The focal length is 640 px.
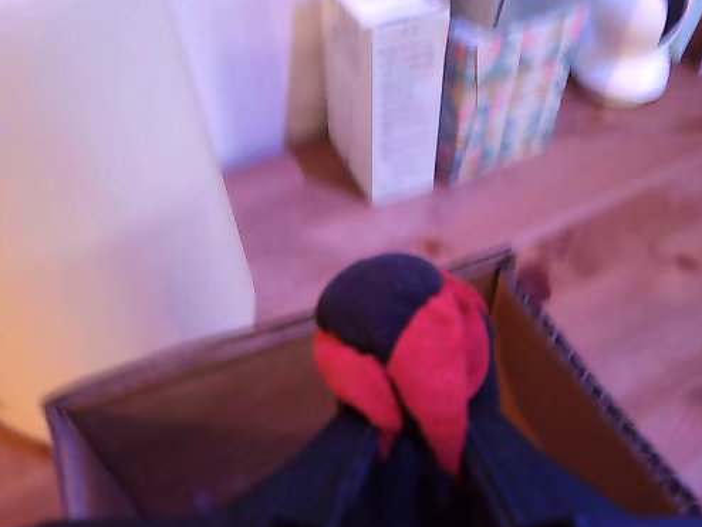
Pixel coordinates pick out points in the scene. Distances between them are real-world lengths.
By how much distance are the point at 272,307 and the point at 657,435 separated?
0.776ft

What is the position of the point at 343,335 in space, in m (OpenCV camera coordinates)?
(-0.001, 0.011, 0.102)

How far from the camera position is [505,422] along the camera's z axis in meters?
0.104

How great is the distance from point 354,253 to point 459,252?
72 millimetres

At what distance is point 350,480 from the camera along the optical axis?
0.286 feet

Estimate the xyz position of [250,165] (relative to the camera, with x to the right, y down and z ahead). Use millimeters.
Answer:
(-76, -75, 494)

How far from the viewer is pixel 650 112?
0.526 m

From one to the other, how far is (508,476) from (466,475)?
0.47 inches

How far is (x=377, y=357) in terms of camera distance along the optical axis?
0.098 metres

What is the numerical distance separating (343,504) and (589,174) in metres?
0.451

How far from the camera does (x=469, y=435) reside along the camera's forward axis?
10.0 cm

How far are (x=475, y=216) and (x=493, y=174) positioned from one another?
0.156ft

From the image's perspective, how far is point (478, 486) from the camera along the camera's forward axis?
0.089 meters

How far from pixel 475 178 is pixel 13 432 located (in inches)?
13.26

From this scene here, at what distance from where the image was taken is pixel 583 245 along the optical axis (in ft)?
1.429

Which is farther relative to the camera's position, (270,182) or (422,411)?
(270,182)

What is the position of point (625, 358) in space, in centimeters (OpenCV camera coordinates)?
(16.6, 5.7, 37.9)

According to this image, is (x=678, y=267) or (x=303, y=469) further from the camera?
(x=678, y=267)

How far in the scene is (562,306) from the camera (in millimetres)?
404

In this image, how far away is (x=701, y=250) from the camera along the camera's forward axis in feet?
1.412
